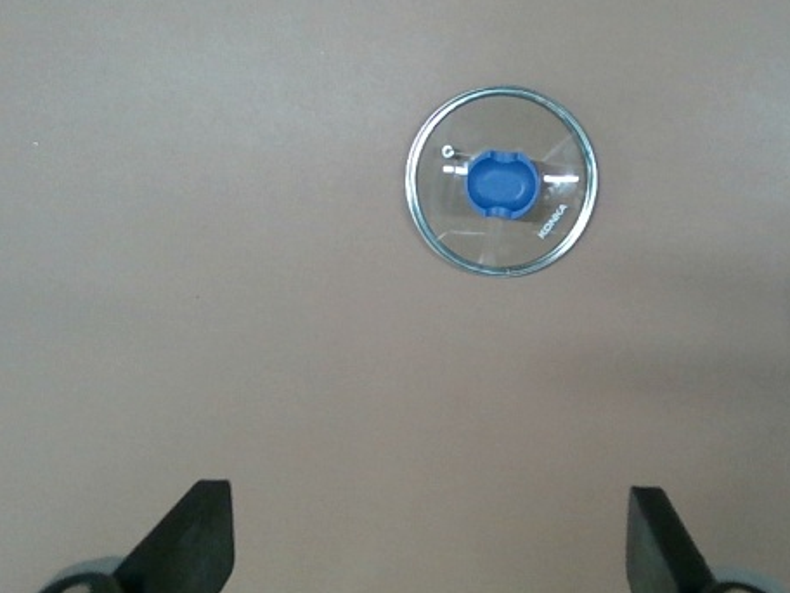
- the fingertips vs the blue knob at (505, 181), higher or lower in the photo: lower
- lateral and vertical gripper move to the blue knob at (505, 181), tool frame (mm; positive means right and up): +36, +102
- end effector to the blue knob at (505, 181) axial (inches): 16.0
